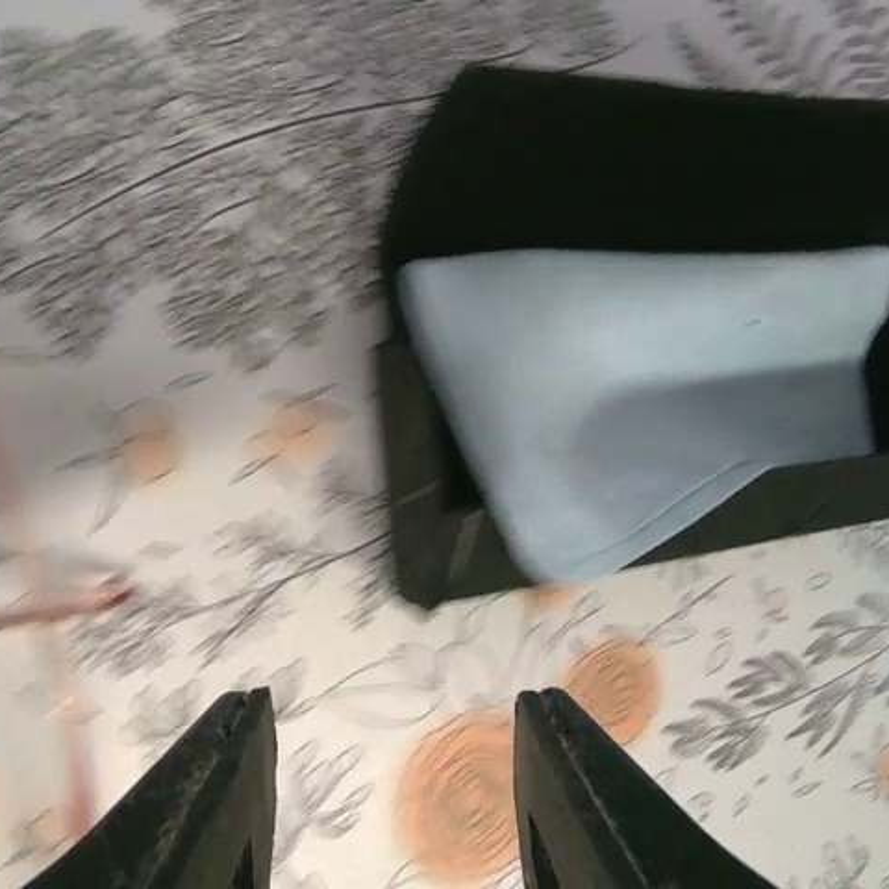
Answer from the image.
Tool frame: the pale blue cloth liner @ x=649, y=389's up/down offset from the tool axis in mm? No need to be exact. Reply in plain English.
Nudge it 7 millimeters up.
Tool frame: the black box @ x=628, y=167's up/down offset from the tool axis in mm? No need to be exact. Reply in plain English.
Nudge it 55 millimeters up.
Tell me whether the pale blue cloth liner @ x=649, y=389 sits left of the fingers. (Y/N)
N
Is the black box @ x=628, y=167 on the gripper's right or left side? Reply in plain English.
Right, no doubt.
